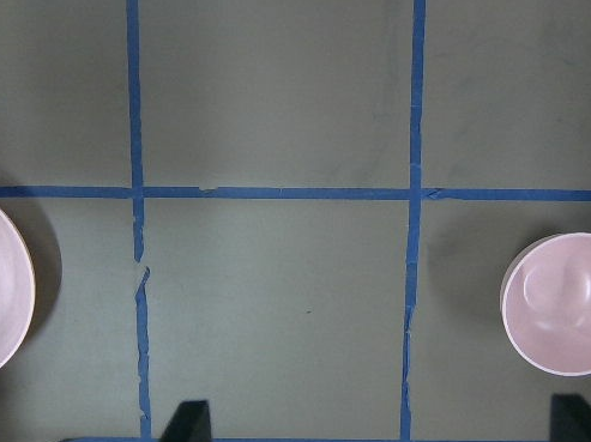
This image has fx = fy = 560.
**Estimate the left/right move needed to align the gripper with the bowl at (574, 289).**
Right 20.0cm

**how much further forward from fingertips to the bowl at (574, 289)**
34.0cm

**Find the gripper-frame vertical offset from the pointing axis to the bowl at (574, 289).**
Down 4.9cm

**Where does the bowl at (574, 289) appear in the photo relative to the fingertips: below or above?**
Above

